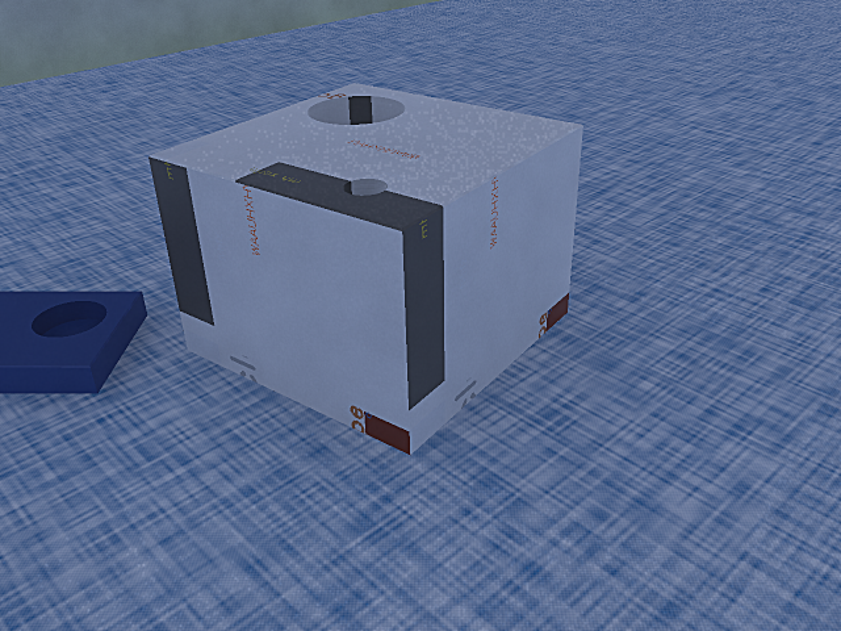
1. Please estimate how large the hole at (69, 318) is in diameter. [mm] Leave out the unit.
23
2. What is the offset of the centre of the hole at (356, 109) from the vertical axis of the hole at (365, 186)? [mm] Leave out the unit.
68
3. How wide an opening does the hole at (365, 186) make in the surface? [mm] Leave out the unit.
11
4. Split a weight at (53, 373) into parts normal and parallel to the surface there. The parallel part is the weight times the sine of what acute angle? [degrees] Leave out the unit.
88
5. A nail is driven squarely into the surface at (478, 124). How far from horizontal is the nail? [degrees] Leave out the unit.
90
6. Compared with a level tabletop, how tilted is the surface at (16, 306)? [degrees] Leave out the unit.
0
